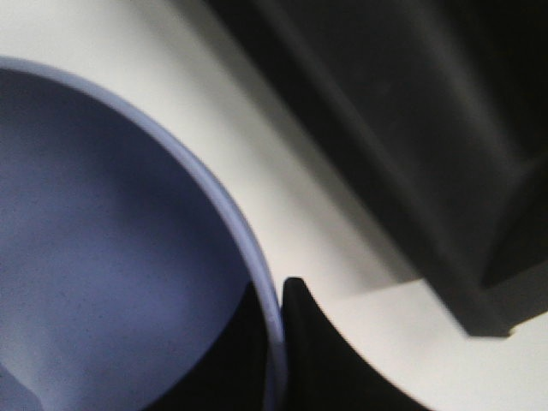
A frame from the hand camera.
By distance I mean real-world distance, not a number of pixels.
spatial distance point (223, 340) to point (152, 382) ... 9.1 centimeters
depth to point (418, 67) ... 25.6 centimeters
deeper of point (449, 133) and point (223, 340) ... point (449, 133)
camera depth of point (32, 311) ... 16.4 centimeters
Euclidean point (29, 218)–point (418, 67) ... 22.1 centimeters
front-most of point (190, 101), point (29, 218) ... point (29, 218)
camera depth of point (152, 382) ... 15.6 centimeters
range point (190, 101) to point (449, 133) ... 17.2 centimeters
